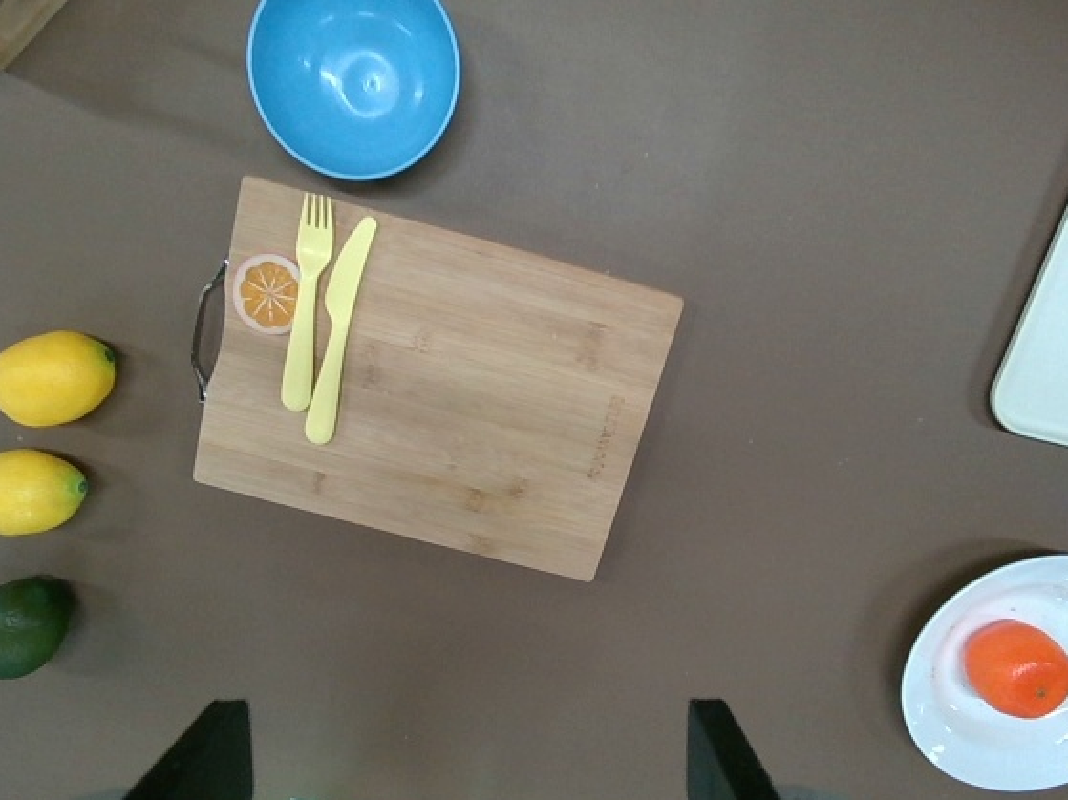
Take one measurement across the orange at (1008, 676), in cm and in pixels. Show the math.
Real size: about 7.1 cm
Edge pixels: (985, 700), (1048, 636)
Apparent size = sqrt((1048 - 985)^2 + (700 - 636)^2) = 90 px
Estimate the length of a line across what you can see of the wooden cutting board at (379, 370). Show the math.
Real size: about 32.5 cm
Edge pixels: (224, 329), (639, 440)
Apparent size = sqrt((639 - 224)^2 + (440 - 329)^2) = 430 px
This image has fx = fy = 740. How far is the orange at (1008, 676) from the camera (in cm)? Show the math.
Depth = focal length * real size / apparent size = 740 * 7.1 / 90 = 58.4 cm
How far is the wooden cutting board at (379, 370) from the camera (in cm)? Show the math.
Depth = focal length * real size / apparent size = 740 * 32.5 / 430 = 55.9 cm
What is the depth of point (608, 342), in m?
0.550
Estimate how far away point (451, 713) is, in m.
0.649
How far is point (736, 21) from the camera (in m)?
0.507
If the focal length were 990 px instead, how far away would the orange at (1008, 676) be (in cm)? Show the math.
Depth = focal length * real size / apparent size = 990 * 7.1 / 90 = 78.1 cm
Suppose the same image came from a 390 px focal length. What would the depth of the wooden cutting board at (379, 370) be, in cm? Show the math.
Depth = focal length * real size / apparent size = 390 * 32.5 / 430 = 29.5 cm
